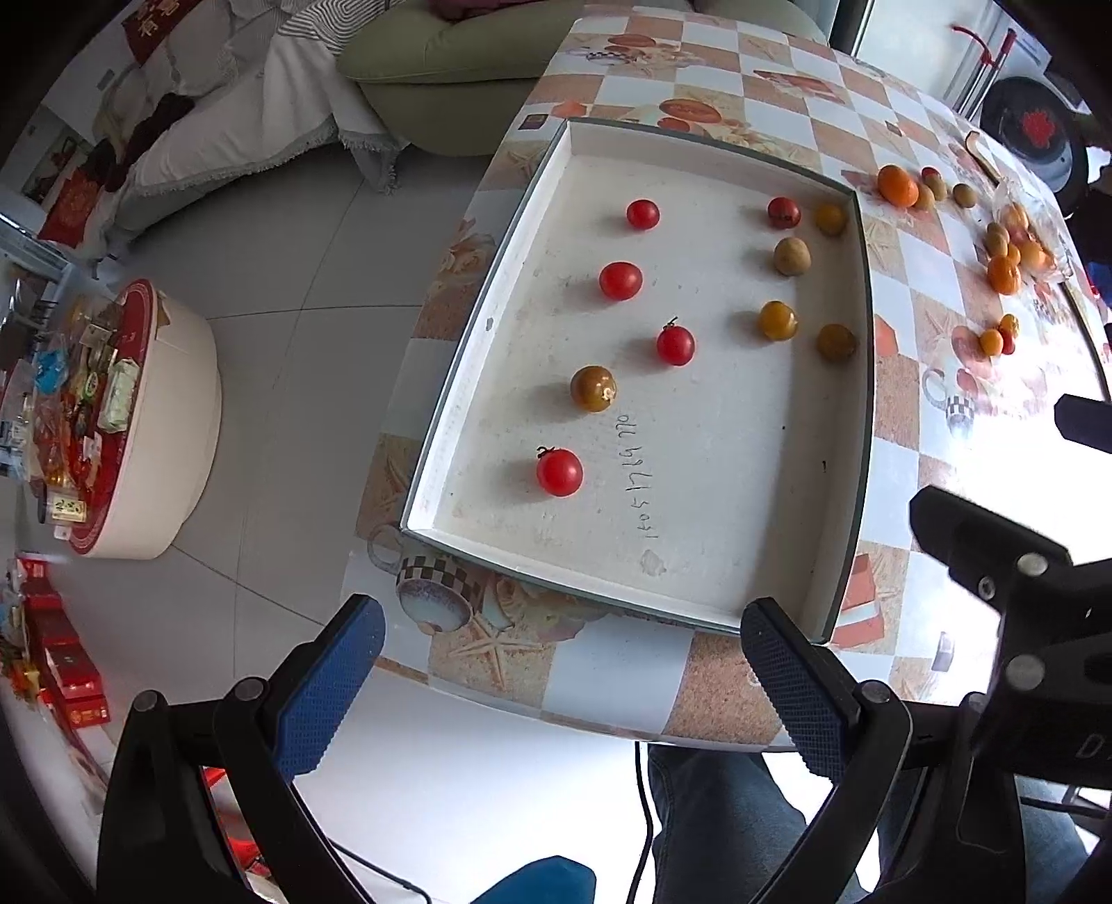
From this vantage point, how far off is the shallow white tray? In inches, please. about 8.1 inches
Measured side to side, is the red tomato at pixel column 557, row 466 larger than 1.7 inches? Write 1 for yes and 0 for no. 0
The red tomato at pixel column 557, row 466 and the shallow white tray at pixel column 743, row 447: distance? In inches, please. about 3.8 inches
